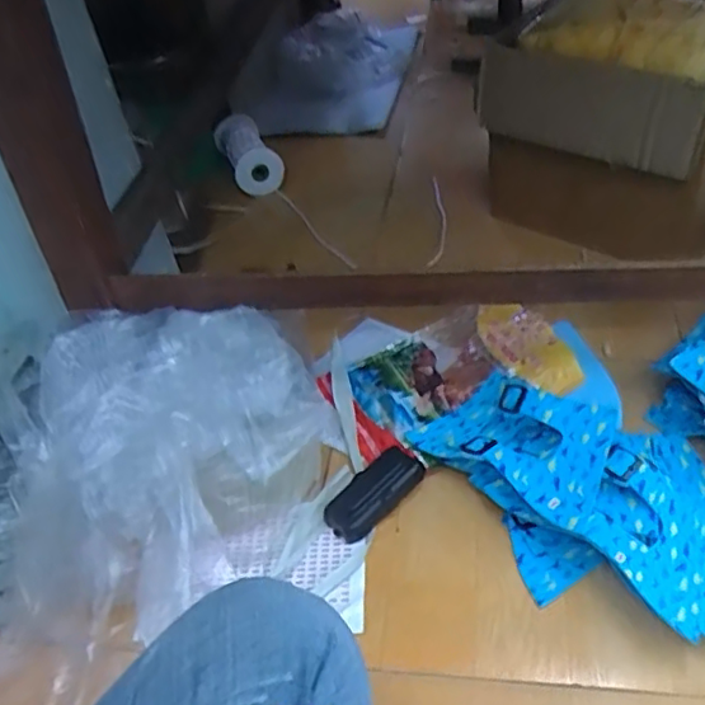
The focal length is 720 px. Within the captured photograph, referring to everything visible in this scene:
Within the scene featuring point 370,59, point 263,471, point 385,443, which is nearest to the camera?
point 263,471

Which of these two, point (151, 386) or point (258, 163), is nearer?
point (151, 386)

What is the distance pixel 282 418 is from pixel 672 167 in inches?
21.44

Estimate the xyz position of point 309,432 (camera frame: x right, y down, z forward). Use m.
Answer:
(-0.044, 0.081, 0.721)

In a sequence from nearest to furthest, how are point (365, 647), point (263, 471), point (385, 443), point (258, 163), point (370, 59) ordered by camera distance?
point (365, 647), point (263, 471), point (385, 443), point (258, 163), point (370, 59)

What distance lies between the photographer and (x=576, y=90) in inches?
35.84

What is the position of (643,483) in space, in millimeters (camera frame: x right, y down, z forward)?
(262, 118, 634)

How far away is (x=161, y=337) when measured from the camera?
723mm

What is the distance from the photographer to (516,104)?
97.3 centimetres

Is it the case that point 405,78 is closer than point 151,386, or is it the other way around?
point 151,386

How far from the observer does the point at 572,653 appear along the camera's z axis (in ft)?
1.914

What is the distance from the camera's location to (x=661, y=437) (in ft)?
2.397

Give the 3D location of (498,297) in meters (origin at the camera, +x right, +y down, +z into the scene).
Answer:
(0.142, -0.053, 0.698)

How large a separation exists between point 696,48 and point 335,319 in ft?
1.717

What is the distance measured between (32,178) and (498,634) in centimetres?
66.4

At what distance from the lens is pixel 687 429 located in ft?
2.448

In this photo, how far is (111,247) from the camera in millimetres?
909

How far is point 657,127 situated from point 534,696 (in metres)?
0.640

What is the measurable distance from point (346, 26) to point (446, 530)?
141.7cm

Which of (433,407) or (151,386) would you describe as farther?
(433,407)

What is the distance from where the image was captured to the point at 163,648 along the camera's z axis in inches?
15.39

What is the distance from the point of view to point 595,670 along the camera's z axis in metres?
0.572

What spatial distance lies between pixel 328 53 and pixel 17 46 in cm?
128.0
